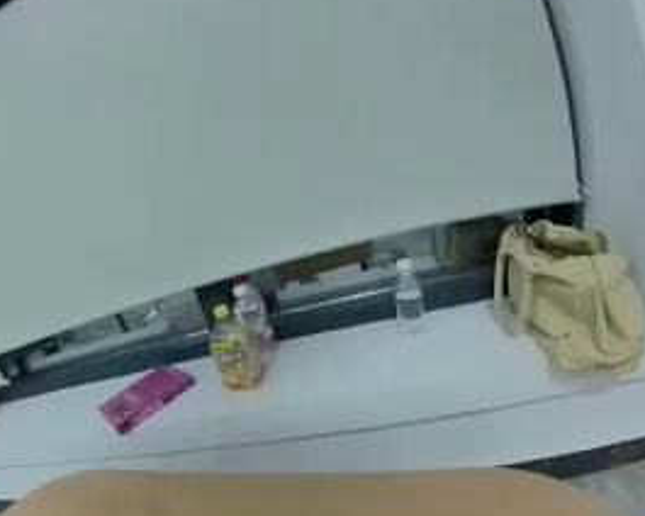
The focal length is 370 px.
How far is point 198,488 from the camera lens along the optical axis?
1.442 ft

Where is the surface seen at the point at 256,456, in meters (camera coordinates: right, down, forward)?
(-0.130, 0.446, 0.753)

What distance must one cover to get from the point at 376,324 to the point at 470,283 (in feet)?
0.92

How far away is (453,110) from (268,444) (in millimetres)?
797

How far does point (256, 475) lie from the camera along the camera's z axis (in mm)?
456

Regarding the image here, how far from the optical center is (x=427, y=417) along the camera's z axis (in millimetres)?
744

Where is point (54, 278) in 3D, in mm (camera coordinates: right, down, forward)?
(-685, 11, 810)

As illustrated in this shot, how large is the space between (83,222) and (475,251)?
106.1 cm

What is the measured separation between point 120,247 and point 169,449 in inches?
20.19

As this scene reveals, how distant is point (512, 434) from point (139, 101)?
106.2cm

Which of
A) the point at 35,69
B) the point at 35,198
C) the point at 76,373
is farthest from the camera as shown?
the point at 76,373

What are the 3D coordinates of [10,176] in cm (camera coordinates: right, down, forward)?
(-73.3, -26.8, 73.8)

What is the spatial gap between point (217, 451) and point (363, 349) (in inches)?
16.69

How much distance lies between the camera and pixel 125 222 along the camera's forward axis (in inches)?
31.27

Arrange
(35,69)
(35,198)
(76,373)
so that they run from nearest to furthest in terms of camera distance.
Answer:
1. (35,69)
2. (35,198)
3. (76,373)

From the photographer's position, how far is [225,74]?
2.448ft

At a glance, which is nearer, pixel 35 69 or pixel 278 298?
pixel 35 69

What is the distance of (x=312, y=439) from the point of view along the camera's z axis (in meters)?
0.75

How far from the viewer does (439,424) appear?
2.460 feet

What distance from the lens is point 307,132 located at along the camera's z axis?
0.79 meters

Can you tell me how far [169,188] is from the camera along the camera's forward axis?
788mm

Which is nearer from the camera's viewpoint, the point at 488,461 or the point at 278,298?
the point at 488,461
